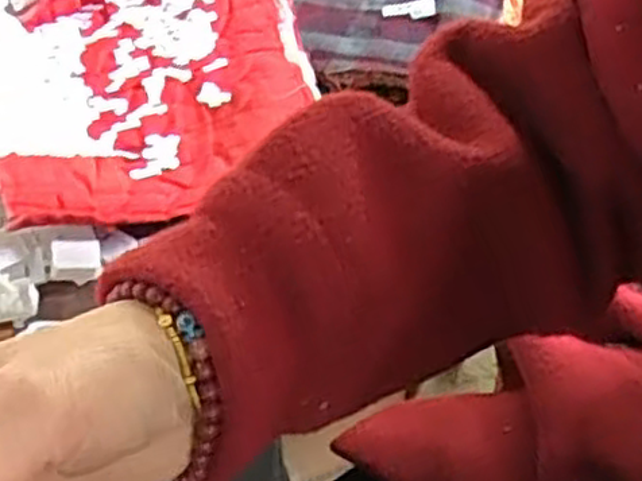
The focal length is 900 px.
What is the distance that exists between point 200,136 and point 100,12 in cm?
16.2

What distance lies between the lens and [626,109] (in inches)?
12.32

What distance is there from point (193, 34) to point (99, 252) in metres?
0.21

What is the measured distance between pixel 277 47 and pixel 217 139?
0.327 feet

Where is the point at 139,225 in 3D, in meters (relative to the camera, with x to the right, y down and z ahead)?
(-0.097, -0.008, 0.469)

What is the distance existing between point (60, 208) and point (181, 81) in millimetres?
150

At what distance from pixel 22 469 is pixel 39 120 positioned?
371 mm

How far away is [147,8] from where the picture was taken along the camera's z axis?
2.043ft

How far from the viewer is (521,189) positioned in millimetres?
310

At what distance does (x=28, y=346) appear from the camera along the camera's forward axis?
0.22m

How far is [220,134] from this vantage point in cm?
53.4

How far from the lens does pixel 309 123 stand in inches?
11.67

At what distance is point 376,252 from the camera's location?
281mm

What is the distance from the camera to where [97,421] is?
0.22 m

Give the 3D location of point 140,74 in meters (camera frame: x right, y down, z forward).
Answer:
(-0.117, -0.108, 0.569)

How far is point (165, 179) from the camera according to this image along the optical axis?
49.7 centimetres

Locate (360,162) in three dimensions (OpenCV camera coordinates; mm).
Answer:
(12, -25, 288)

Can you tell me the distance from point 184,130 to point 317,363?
0.29m
